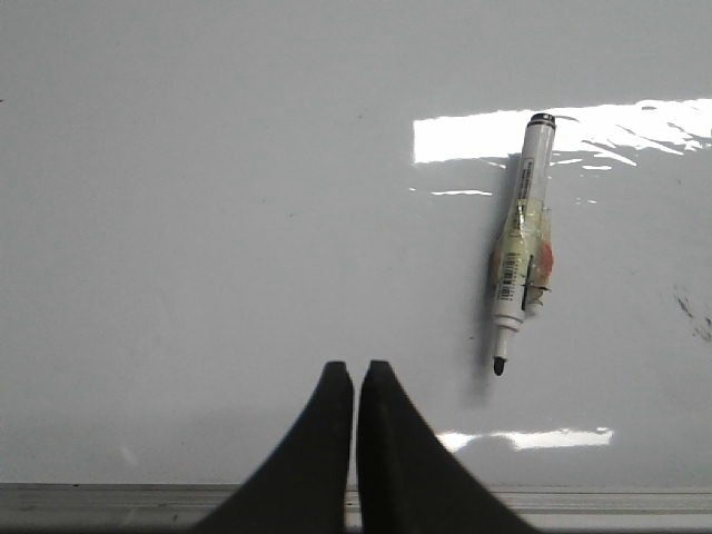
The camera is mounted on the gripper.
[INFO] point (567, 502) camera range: 24.3 cm
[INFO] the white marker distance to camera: 26.0 cm
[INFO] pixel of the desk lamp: no desk lamp in this image
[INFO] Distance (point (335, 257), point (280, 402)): 7.6 cm
